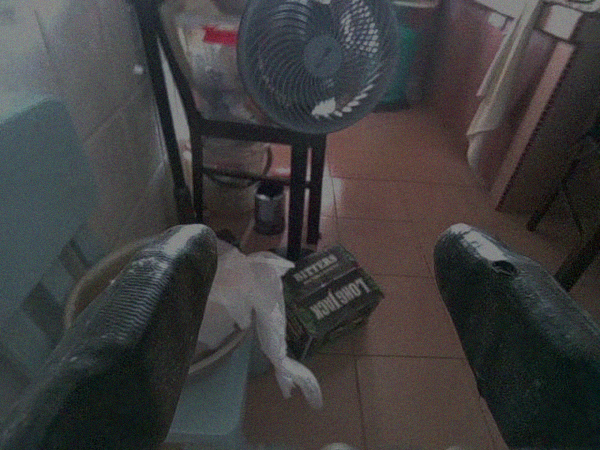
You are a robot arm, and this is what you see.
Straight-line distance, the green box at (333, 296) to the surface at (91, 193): 54.8 centimetres.
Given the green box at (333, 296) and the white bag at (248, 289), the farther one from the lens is the green box.
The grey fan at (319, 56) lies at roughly 56.5 centimetres from the camera.
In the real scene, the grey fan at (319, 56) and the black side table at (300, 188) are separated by 35.6 centimetres, point to point.
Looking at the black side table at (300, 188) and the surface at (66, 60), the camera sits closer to the surface at (66, 60).
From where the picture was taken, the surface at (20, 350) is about 51.1 centimetres away.
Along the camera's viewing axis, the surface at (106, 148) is 75.7 centimetres out.
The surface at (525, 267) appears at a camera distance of 7.2 centimetres.
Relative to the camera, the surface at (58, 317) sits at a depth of 57.3 centimetres.
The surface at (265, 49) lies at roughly 55.9 centimetres from the camera.
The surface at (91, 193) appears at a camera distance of 63.6 centimetres.
